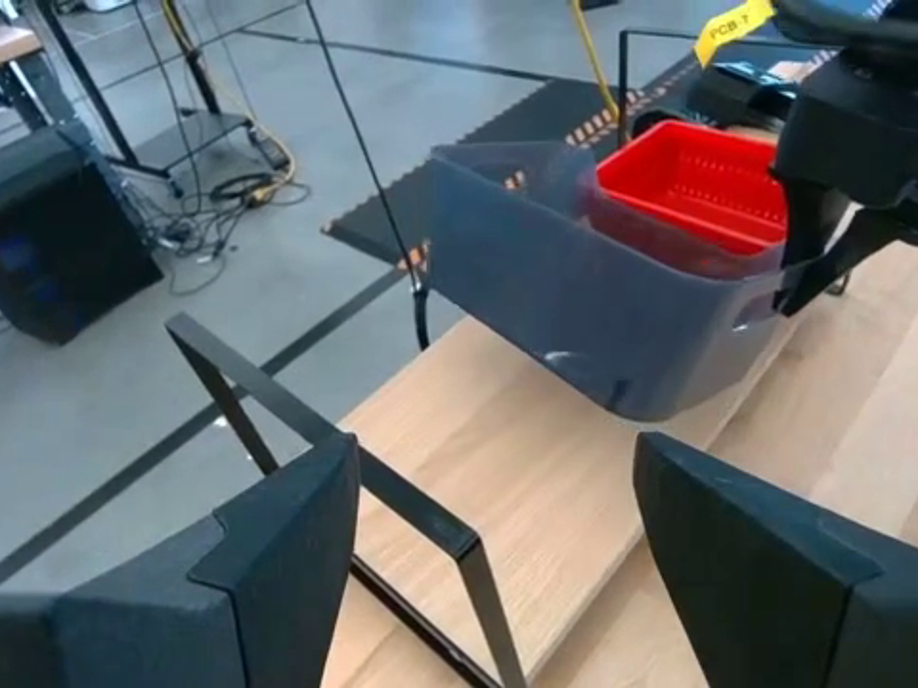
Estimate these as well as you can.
Input: Determine whether the translucent grey basket at pixel [597, 304] is within 490 mm of the end-effector fingertips. Answer yes or no.
Output: yes
Input: How far off is the shelf board at pixel [488, 440] from the hand's fingertips?
Output: approximately 289 mm
